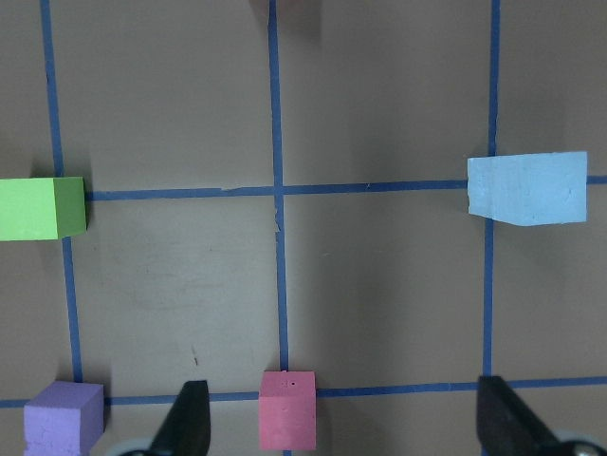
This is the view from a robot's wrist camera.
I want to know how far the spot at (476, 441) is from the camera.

53 cm

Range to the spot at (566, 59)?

48 cm

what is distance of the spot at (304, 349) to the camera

51 cm

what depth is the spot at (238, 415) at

52 cm

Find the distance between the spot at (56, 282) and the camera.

50 cm

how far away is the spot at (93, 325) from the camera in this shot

50 cm

